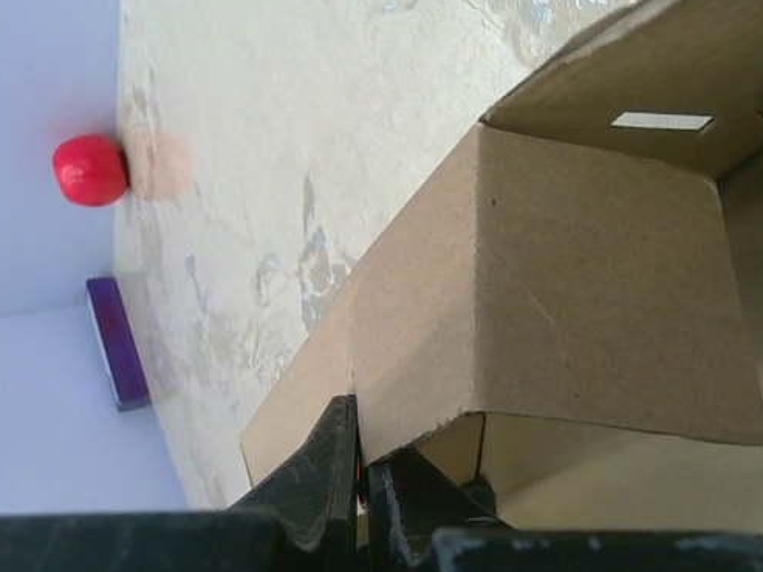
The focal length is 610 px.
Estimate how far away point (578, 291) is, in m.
0.098
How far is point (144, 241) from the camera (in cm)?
67.6
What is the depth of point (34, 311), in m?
0.881
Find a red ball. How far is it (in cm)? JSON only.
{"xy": [90, 172], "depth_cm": 63.5}
